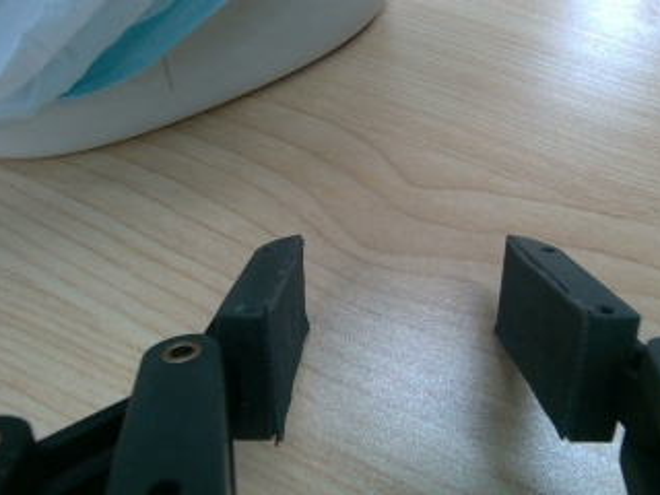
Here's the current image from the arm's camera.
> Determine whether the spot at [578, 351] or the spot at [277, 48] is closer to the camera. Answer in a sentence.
Looking at the spot at [578, 351] and the spot at [277, 48], the camera sits closer to the spot at [578, 351].
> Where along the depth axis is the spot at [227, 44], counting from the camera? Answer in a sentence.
The camera sees the spot at [227, 44] at a depth of 5.3 inches.
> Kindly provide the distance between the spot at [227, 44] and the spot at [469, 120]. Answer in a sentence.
The 3D distance between the spot at [227, 44] and the spot at [469, 120] comes to 3.1 inches.
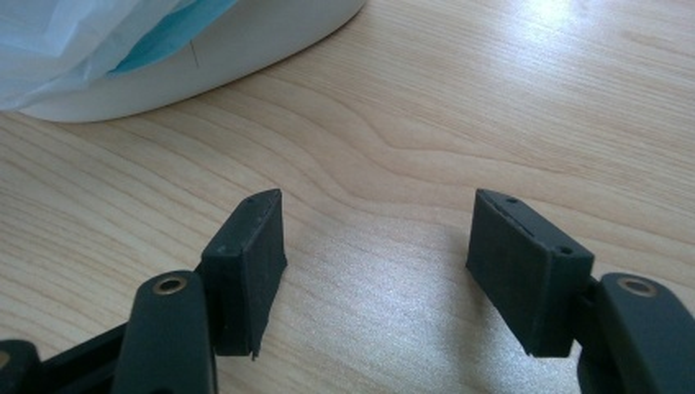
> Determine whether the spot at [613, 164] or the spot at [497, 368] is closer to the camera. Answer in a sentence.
Looking at the spot at [613, 164] and the spot at [497, 368], the camera sits closer to the spot at [497, 368].
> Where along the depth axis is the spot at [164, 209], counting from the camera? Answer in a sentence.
The camera sees the spot at [164, 209] at a depth of 4.7 inches.
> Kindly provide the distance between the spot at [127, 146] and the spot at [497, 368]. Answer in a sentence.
The 3D distance between the spot at [127, 146] and the spot at [497, 368] comes to 5.6 inches.
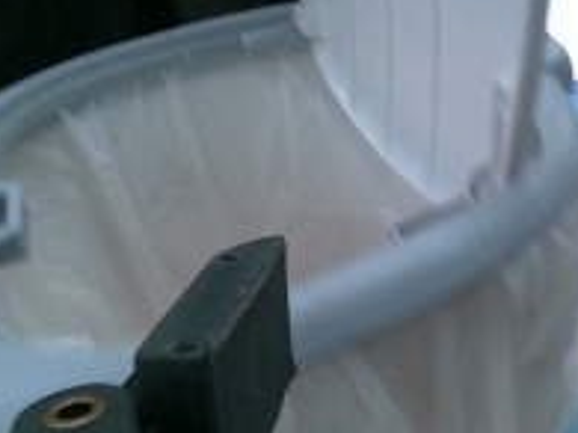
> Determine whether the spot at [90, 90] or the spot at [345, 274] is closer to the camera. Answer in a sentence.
Looking at the spot at [90, 90] and the spot at [345, 274], the camera sits closer to the spot at [345, 274].
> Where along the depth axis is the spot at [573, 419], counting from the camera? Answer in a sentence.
The camera sees the spot at [573, 419] at a depth of 7.8 inches.
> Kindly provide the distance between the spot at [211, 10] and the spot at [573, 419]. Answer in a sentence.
The 3D distance between the spot at [211, 10] and the spot at [573, 419] comes to 65.2 inches.
